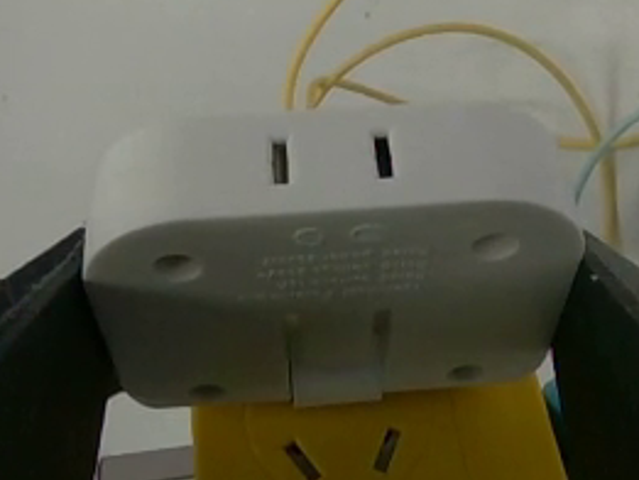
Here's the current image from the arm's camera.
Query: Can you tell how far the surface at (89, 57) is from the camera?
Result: Looks like 20.5 inches.
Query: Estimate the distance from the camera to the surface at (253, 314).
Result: Close to 5.1 inches.
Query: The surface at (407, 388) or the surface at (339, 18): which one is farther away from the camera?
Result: The surface at (339, 18) is the farther one.
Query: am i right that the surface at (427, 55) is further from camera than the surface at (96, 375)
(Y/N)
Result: Y
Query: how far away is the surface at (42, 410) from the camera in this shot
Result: The camera is 4.3 inches from the surface at (42, 410).
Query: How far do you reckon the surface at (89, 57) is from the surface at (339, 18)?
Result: The distance is about 7.4 inches.
